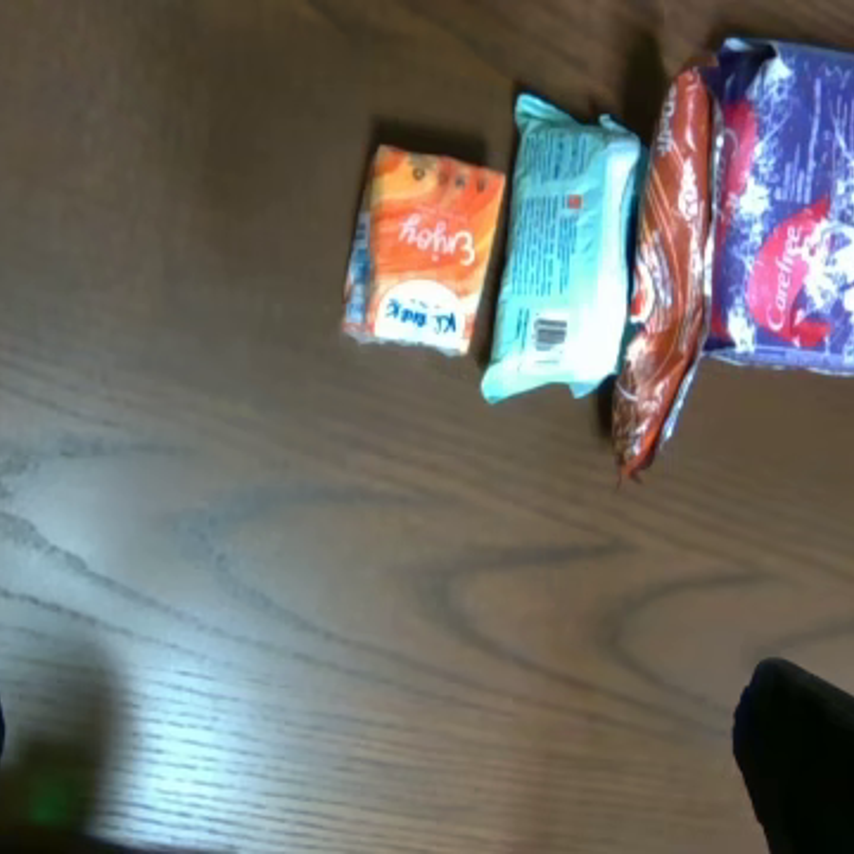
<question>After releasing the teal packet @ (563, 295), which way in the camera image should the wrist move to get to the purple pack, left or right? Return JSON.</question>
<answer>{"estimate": "right"}</answer>
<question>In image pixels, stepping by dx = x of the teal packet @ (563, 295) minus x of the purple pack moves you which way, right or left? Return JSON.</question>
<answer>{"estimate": "left"}</answer>
